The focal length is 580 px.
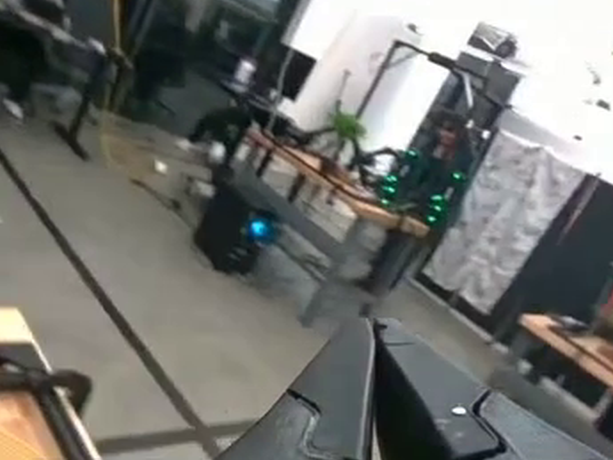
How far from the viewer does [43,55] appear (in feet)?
13.646

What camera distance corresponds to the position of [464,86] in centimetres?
378.4

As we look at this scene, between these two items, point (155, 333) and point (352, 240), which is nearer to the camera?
point (155, 333)

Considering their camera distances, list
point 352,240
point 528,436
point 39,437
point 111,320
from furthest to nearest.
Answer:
point 352,240
point 111,320
point 39,437
point 528,436

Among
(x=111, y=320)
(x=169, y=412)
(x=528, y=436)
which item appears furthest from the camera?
(x=111, y=320)

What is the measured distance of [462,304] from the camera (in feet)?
14.304

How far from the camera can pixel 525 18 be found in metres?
4.549

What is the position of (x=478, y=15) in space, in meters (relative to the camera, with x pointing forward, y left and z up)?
(4.772, -1.425, 1.769)

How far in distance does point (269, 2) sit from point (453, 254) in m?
2.524

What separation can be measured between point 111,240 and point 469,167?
223.1 cm

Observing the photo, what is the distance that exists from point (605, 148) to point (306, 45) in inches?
96.08

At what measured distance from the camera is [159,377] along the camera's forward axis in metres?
2.391

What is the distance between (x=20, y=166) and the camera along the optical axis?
11.955 ft

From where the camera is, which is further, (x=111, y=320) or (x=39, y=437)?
(x=111, y=320)

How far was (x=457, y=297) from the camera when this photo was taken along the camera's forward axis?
14.458 feet

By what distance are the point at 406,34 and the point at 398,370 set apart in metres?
4.685

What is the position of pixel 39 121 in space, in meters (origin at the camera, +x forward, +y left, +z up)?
(4.536, 2.041, 0.828)

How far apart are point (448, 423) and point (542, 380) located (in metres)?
2.894

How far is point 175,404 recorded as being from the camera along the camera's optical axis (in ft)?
7.505

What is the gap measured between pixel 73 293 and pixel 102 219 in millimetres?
920

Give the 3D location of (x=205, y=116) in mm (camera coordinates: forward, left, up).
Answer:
(4913, 840, 946)

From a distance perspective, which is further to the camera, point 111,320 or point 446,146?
point 446,146

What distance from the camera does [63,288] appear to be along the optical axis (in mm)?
2658
